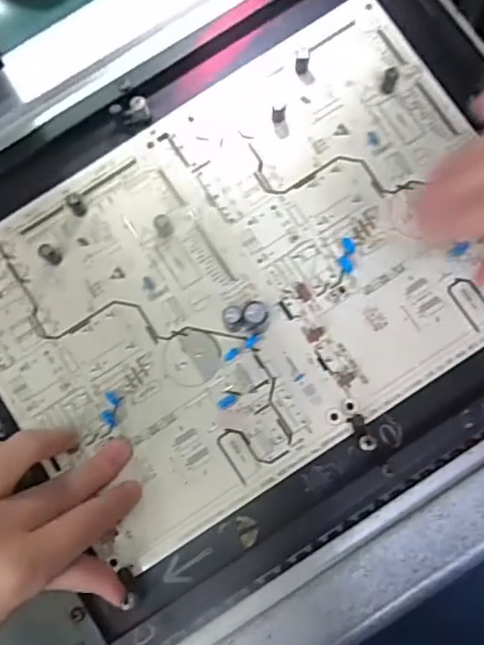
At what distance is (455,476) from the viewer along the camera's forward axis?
265 mm

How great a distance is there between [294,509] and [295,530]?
1.1cm

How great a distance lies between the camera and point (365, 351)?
0.294 metres

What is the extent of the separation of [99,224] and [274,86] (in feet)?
0.403

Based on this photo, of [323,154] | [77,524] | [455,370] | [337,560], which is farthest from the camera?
[323,154]

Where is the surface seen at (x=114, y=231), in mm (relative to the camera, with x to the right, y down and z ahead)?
(-69, -47, 317)

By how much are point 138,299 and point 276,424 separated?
9.9cm

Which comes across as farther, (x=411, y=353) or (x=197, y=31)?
(x=197, y=31)

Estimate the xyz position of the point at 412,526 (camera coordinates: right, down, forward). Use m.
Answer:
(0.082, 0.099, 0.259)

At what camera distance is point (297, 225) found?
0.313 meters

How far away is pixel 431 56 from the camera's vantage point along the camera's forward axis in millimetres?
332

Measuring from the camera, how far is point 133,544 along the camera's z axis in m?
0.274

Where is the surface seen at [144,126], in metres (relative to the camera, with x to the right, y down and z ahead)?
(-0.054, -0.105, 0.331)

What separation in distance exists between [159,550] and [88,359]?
0.348 feet

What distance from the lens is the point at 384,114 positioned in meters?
0.326

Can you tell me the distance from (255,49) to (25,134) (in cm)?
13.8

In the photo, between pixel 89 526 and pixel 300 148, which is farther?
pixel 300 148

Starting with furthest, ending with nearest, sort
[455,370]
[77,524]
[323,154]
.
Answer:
[323,154], [455,370], [77,524]

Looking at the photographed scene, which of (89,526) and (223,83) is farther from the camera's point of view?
(223,83)

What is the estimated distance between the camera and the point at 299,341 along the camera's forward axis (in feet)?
0.973

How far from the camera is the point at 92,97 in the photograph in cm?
33.5

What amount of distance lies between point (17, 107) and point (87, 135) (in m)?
0.041

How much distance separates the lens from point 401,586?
252mm
